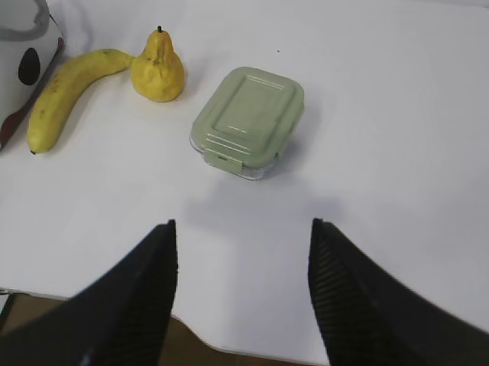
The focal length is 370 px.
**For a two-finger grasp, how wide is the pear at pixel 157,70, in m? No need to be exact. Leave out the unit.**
0.06

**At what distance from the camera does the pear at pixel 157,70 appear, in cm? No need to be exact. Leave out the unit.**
47

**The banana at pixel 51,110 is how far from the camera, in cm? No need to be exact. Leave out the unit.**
46

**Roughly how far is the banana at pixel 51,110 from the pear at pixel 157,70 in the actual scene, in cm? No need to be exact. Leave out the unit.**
14

